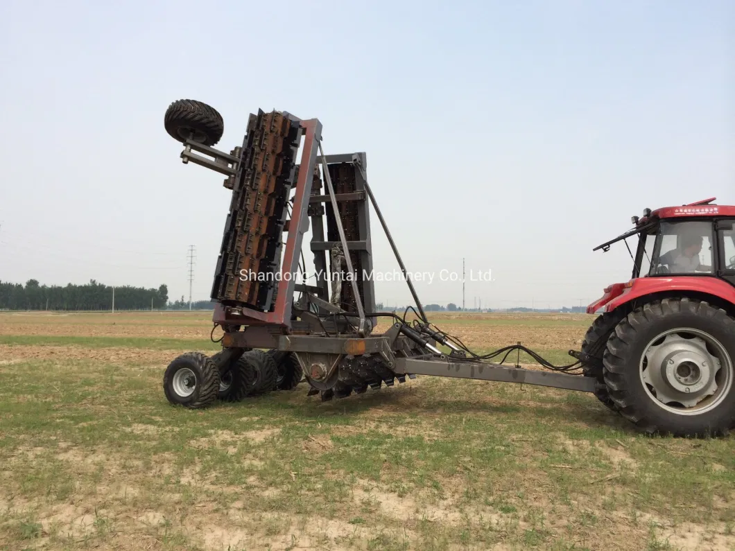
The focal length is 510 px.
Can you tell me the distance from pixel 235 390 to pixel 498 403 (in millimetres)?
4072

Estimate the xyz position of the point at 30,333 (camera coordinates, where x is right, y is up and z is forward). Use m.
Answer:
(-18.17, -3.10, 27.39)

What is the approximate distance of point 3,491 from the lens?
13.3 ft

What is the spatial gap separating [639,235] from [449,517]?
508 cm

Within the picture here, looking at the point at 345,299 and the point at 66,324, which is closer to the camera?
the point at 345,299

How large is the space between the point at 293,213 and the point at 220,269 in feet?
4.29

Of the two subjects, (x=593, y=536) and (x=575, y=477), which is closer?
(x=593, y=536)

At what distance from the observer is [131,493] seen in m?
4.03

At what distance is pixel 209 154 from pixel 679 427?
6.91 meters

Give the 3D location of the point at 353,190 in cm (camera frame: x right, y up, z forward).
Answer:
(-23, 142, 854)

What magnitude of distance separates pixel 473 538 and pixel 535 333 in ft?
85.2

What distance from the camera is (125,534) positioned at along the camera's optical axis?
3.33m

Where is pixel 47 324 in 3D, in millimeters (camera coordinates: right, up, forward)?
(-25489, -3866, 40500)

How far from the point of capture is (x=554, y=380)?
21.6ft

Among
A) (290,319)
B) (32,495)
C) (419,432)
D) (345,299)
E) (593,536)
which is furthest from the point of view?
(345,299)

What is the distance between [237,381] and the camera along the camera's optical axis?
26.1 feet

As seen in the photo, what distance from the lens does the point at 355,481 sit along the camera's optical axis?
14.1 ft

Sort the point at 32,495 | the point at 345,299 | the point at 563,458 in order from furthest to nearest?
1. the point at 345,299
2. the point at 563,458
3. the point at 32,495

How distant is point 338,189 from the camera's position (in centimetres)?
859

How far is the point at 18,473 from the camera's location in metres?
4.46

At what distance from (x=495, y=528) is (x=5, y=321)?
5632cm

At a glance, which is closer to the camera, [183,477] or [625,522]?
[625,522]

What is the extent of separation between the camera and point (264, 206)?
7.05 m
